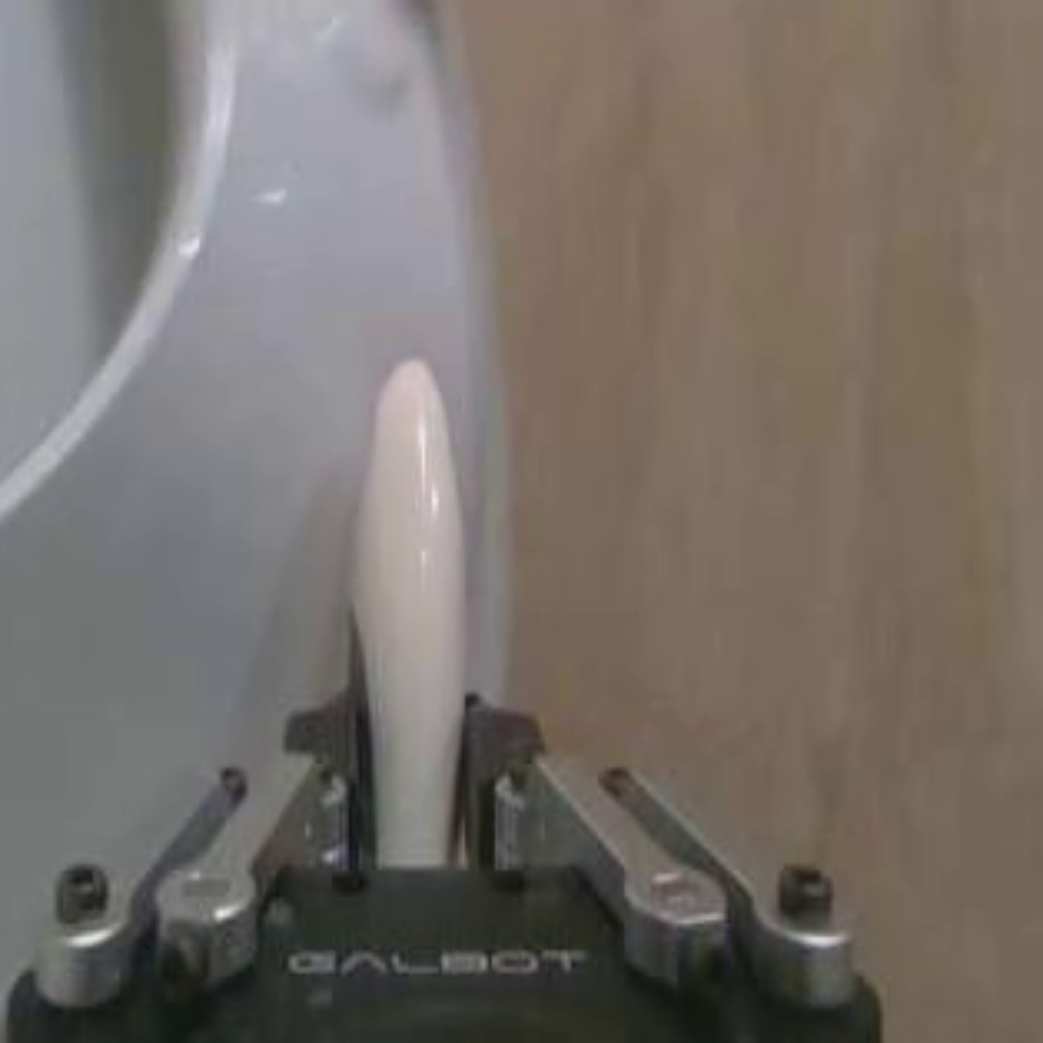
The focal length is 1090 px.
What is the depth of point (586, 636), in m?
0.550
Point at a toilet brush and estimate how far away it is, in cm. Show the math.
Location: (406, 576)
Endpoints: (355, 617), (464, 612)
Size in the image = sqrt((464 - 355)^2 + (617 - 612)^2) = 109 px
Real size ≈ 1.9 cm
Distance from the camera = focal length * real size / size in the image = 1090 * 1.9 / 109 = 19.0 cm
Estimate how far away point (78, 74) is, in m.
0.279
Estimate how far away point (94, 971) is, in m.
0.116
